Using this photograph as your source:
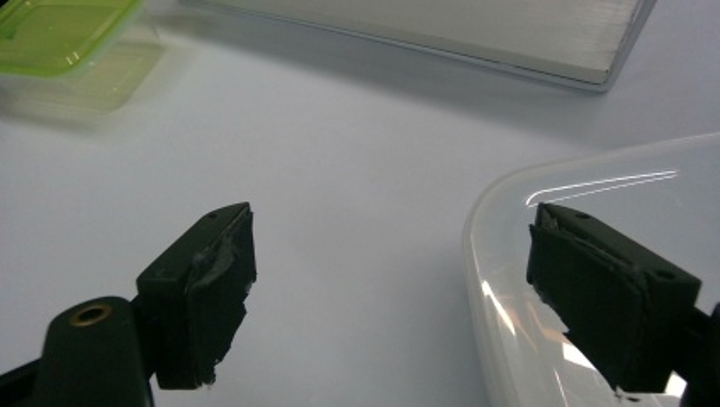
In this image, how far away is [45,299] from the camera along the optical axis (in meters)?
0.222

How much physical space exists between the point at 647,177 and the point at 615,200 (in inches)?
0.88

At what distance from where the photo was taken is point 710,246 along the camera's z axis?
0.166 m

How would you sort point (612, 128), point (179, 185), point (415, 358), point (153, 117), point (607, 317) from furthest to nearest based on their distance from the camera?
point (153, 117) > point (179, 185) > point (612, 128) > point (415, 358) > point (607, 317)

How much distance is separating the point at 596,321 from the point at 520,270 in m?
0.108

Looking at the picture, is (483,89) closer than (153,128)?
Yes

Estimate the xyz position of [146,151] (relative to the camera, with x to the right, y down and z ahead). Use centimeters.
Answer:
(-15.6, -3.8, 27.0)

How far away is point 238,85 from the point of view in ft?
0.943

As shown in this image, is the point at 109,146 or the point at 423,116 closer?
the point at 423,116

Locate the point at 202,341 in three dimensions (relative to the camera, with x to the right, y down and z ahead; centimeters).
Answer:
(-2.9, 2.6, 6.9)

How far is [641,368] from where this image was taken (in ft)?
0.214

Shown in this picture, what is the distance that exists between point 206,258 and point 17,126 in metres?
0.366

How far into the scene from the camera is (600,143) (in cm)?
20.2

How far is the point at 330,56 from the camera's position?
282 mm

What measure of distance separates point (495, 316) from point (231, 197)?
0.547 feet

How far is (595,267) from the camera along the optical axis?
0.237 ft

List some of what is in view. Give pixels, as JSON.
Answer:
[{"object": "green-lidded box", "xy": [58, 33]}, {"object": "clear tub", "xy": [595, 185]}]

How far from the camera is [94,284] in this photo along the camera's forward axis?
221 millimetres
